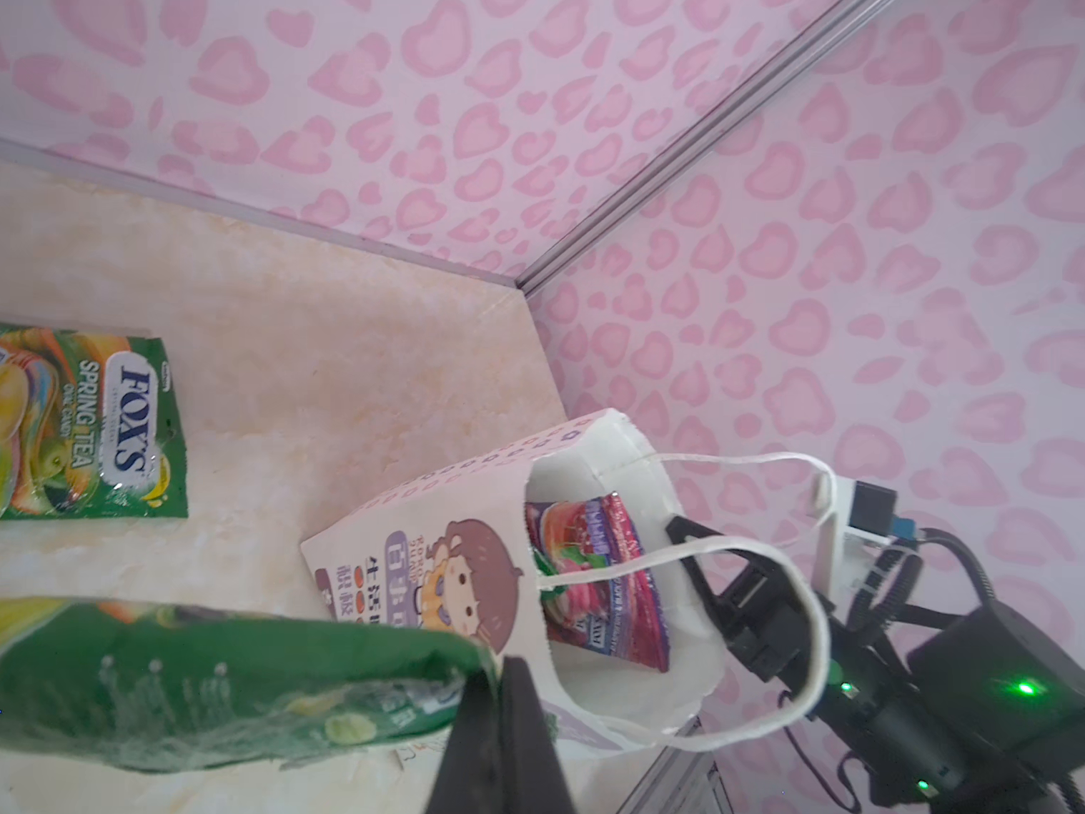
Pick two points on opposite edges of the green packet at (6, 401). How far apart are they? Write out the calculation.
True size ~ 12.4 cm
Opposite edges: (2, 322), (12, 519)
Size in the image = sqrt((12 - 2)**2 + (519 - 322)**2) = 197 px
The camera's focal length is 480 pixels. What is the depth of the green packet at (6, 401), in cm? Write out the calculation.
Depth = focal length * true size / size in the image = 480 * 12.4 / 197 = 30.2 cm
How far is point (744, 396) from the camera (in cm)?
69.5
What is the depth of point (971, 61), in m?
0.53
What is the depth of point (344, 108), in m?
0.49
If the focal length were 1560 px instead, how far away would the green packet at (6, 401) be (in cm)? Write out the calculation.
Depth = focal length * true size / size in the image = 1560 * 12.4 / 197 = 98.2 cm
